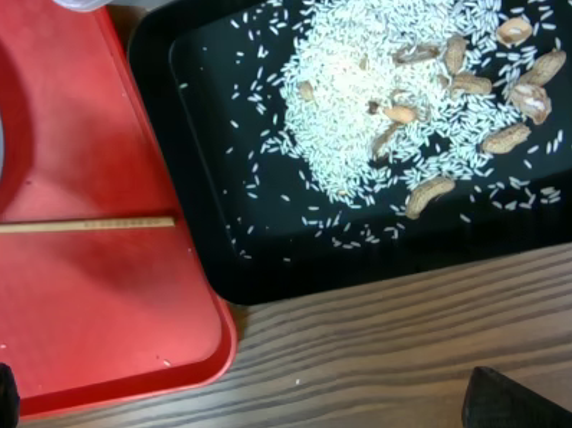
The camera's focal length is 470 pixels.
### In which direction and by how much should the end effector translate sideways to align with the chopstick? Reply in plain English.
10.8 cm to the left, more or less.

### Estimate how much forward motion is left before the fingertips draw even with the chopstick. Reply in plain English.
Approx. 24.5 cm.

